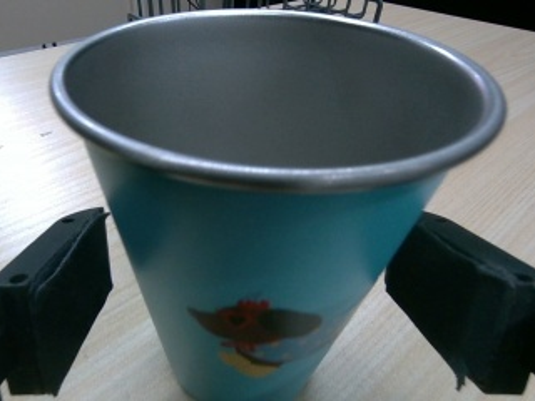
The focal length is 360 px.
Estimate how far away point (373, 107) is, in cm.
10.0
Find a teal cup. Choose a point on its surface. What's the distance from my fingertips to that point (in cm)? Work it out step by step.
Where the fingertips would meet: at (250, 224), depth ≈ 11.4 cm
Teal cup: at (276, 126), depth ≈ 12.2 cm
Forward = object depth - fingertip depth = 12.2 - 11.4 = 0.8 cm
Right of the fingertips ≈ 1.0 cm
Down from the fingertips ≈ -3.3 cm
Straight-line distance = √(forward² + right² + down²) = √(0.8² + 1.0² + (-3.3)²) = 3.5 cm
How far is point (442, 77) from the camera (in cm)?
7.7
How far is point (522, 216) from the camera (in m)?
0.209
